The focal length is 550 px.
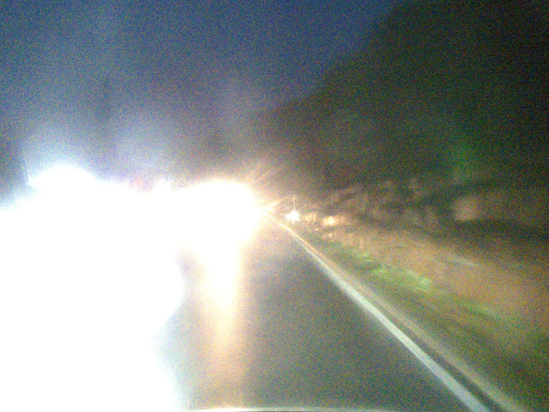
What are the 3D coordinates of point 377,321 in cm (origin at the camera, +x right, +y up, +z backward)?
(140, -150, -754)

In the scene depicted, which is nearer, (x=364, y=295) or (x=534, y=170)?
(x=534, y=170)

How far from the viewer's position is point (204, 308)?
8.09 meters

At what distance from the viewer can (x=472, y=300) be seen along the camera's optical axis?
7.73 metres

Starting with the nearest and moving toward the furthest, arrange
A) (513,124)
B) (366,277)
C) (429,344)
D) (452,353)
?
(452,353)
(429,344)
(366,277)
(513,124)

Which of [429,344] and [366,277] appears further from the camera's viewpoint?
[366,277]

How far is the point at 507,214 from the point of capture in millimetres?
7115

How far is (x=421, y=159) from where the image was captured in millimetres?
23108

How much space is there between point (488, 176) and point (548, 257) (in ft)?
7.08

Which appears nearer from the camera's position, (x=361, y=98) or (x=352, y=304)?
(x=352, y=304)

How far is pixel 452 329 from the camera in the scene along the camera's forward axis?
21.6 ft

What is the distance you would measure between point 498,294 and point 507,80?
11997 mm

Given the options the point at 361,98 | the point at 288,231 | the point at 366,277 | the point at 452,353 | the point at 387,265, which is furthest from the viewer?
the point at 361,98

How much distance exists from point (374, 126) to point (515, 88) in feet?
59.6

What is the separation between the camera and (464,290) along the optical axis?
26.1 feet

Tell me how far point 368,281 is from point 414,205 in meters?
1.90

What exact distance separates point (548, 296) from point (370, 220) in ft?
30.5

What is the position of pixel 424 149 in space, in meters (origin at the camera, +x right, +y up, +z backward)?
(6.55, 2.33, -24.15)

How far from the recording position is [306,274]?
480 inches

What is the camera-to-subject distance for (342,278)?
11786 millimetres

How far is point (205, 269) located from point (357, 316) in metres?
5.74

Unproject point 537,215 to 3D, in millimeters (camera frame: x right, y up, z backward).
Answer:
(3000, -106, -6317)

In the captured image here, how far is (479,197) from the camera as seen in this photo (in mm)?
7985
